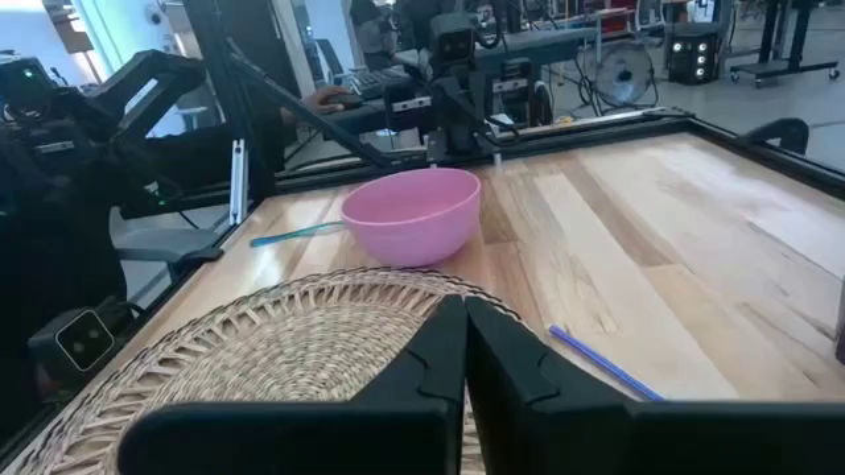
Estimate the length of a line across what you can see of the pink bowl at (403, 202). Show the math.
Real size ≈ 13.0 cm
Opposite edges: (346, 222), (478, 213)
Size in pixels = sqrt((478 - 346)^2 + (222 - 213)^2) = 132 px
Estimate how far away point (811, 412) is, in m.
0.035
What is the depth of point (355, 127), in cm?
112.4
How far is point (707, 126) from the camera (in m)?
0.667
